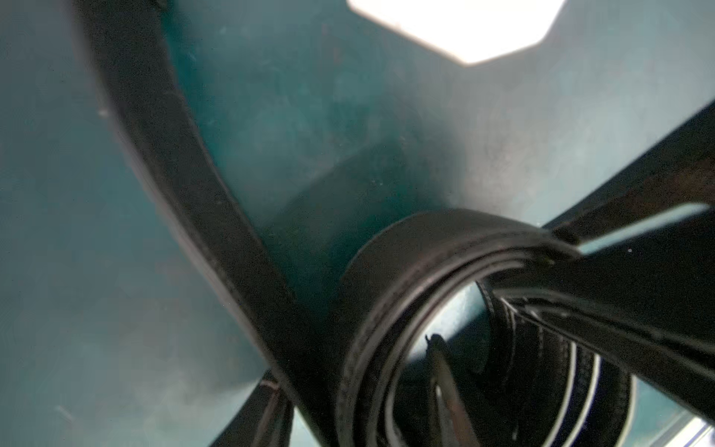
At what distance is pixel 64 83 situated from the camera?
6.9 centimetres

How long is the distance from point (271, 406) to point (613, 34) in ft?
0.619

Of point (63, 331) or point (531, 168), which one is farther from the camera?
point (531, 168)

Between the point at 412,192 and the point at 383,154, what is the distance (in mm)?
18

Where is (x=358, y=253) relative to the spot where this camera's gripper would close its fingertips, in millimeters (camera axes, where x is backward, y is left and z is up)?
(-2, -1, 38)

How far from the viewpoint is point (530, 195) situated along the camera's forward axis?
11.5 centimetres

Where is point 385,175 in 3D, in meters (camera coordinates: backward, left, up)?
(-0.097, -0.012, 0.015)

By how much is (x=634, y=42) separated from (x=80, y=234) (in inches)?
8.97

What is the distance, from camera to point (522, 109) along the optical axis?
0.349 feet

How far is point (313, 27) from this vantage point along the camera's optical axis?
83mm

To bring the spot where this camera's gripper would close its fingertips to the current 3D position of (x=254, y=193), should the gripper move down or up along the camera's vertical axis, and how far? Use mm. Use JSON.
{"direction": "up", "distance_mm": 58}

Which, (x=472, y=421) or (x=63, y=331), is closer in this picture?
(x=472, y=421)

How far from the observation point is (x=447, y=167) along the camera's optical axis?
0.336ft

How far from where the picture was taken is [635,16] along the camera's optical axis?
111 millimetres

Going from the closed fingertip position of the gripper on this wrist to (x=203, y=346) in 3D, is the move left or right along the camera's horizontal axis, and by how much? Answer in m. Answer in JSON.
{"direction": "left", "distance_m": 0.054}

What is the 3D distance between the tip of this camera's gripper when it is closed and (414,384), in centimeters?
2.9

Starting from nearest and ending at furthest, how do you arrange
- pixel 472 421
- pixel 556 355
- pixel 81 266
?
pixel 472 421 < pixel 81 266 < pixel 556 355

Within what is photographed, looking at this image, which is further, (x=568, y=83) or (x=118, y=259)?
(x=568, y=83)

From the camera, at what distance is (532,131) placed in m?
0.109

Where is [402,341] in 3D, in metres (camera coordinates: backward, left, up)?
(-0.066, -0.013, -0.030)

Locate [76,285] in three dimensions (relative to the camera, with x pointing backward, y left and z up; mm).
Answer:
(-77, 85, -19)

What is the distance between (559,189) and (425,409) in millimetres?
109

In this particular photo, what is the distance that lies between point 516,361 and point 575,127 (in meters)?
0.103

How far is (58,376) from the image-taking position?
0.259 feet

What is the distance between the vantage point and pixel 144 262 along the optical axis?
0.265ft

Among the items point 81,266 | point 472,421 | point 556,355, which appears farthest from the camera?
point 556,355

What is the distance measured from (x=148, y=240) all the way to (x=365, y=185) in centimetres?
7.4
